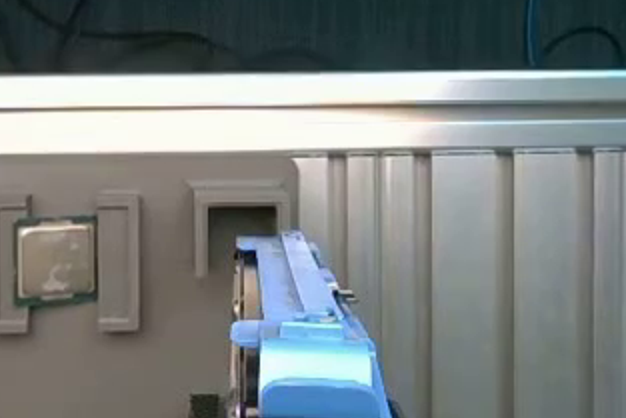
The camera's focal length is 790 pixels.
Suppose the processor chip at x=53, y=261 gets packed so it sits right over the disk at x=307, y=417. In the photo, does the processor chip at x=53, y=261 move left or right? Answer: right
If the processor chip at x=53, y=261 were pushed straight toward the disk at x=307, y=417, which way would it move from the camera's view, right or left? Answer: right
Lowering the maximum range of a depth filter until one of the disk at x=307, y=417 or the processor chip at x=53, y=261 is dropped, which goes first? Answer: the processor chip
